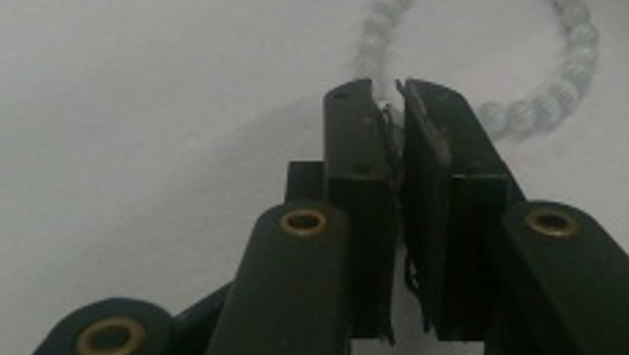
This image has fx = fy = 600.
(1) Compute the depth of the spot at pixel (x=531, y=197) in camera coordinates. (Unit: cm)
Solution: approx. 11.9 centimetres
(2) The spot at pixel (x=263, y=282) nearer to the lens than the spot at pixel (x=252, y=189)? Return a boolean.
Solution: true
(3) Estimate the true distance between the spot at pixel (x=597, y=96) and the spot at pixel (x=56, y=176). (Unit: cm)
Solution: approx. 11.6 centimetres
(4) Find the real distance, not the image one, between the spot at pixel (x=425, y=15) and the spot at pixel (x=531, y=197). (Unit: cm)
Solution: approx. 5.0 centimetres
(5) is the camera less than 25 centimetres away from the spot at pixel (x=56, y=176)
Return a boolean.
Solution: true
